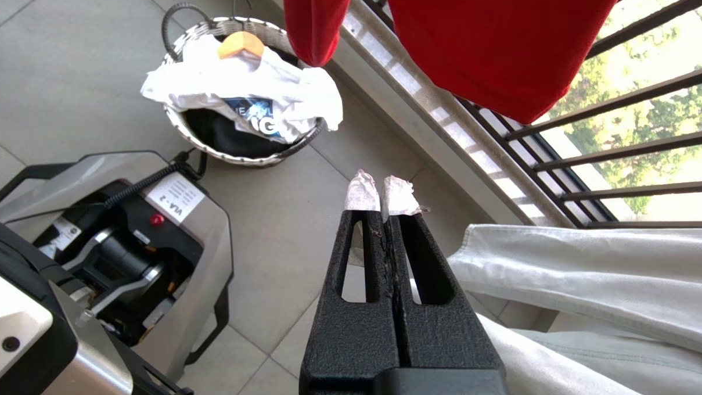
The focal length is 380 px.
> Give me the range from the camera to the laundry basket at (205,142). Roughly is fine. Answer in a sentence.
The camera depth at the laundry basket at (205,142) is 91 centimeters.
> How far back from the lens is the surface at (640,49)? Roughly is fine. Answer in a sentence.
In this image, the depth of the surface at (640,49) is roughly 66 centimeters.
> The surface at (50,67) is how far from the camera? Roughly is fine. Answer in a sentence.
The z-distance from the camera to the surface at (50,67) is 109 centimeters.
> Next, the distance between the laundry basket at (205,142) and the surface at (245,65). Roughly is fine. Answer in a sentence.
Measured in 3D, the distance from the laundry basket at (205,142) to the surface at (245,65) is 21 centimeters.
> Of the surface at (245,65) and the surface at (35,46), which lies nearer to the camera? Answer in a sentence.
Between the surface at (245,65) and the surface at (35,46), the one closer to the camera is the surface at (245,65).
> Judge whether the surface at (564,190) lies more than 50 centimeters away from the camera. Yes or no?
Yes.
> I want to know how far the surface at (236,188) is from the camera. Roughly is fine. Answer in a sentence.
In camera coordinates, the surface at (236,188) has a depth of 118 centimeters.
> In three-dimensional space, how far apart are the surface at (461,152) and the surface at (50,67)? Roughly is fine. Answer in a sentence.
A string stretched from the surface at (461,152) to the surface at (50,67) would measure 122 centimeters.
